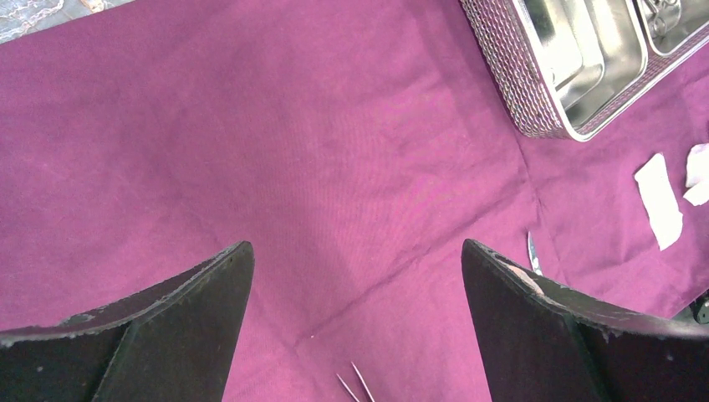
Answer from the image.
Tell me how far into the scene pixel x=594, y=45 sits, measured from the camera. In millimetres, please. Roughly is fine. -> 425
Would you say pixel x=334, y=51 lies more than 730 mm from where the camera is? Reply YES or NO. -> NO
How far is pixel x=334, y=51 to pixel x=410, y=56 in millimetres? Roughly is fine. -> 76
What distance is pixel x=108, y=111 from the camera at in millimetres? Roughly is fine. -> 262
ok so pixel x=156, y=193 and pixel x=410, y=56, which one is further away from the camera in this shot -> pixel x=410, y=56
